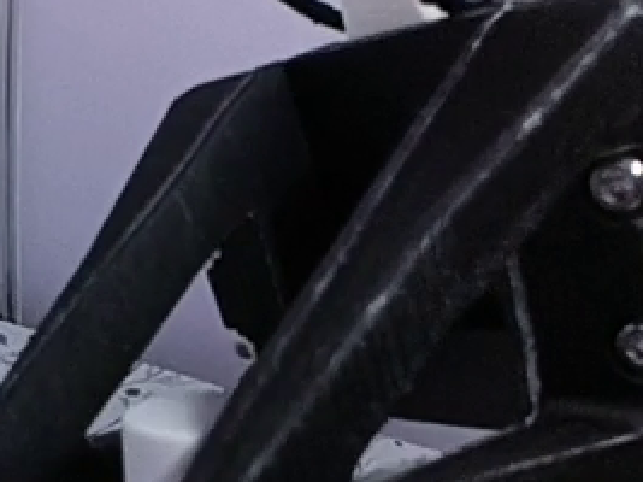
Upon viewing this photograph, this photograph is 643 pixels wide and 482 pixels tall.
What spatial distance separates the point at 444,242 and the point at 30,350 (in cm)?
5.0

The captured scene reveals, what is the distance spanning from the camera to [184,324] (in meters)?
0.79

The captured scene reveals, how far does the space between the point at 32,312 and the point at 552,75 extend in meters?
0.87

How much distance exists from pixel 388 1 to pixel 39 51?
29.33 inches

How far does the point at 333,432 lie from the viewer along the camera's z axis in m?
0.07

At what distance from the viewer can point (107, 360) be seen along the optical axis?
0.10m

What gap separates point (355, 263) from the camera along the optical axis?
0.08m

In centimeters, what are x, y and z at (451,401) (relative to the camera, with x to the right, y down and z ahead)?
(2.3, 2.7, 13.8)

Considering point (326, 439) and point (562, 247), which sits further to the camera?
point (562, 247)

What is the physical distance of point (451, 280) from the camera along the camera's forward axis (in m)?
0.08

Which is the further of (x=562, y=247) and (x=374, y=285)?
(x=562, y=247)

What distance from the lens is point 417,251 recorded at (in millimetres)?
77

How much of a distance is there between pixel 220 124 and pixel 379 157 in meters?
0.03

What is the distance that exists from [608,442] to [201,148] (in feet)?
0.22

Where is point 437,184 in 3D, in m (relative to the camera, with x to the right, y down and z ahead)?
(0.012, -0.006, 0.082)

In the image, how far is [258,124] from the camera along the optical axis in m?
0.13

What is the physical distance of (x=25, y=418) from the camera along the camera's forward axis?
8.9 cm

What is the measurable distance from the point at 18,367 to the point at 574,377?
0.230 ft

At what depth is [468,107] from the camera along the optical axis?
0.295 ft

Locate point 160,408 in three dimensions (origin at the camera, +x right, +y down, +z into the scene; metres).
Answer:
(-0.015, 0.016, 0.076)

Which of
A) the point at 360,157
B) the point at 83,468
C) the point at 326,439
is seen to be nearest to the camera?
the point at 326,439

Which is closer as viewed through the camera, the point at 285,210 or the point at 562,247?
the point at 562,247

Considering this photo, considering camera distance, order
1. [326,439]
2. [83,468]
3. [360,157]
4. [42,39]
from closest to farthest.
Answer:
[326,439] → [83,468] → [360,157] → [42,39]
